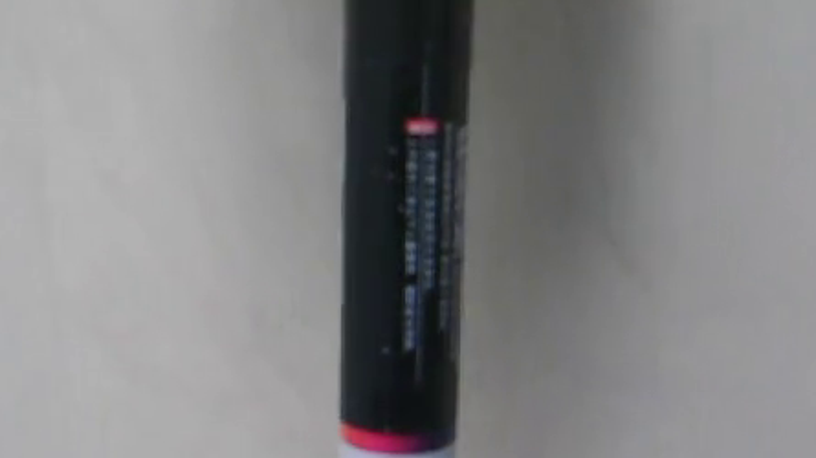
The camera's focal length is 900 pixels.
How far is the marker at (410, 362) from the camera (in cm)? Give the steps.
Physical span ≈ 1.3 cm
Edges: (342, 361), (457, 363)
Apparent span = sqrt((457 - 342)^2 + (363 - 361)^2) = 115 px
Depth = focal length * physical span / apparent span = 900 * 1.3 / 115 = 10.2 cm
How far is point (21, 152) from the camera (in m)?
0.171
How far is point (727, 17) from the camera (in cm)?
12.8
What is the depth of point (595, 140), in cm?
13.8
